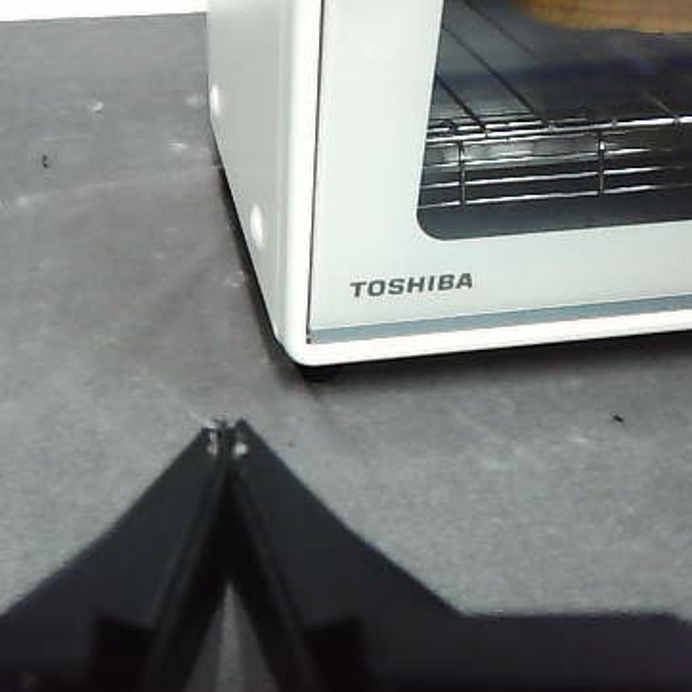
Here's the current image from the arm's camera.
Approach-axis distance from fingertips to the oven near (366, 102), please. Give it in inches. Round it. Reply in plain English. Only counting the approach direction, the oven near (366, 102) is forward of the fingertip plane by 5 in.
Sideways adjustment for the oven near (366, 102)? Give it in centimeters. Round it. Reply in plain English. To line the gripper up with the oven near (366, 102), it needs to move 4 cm to the right.
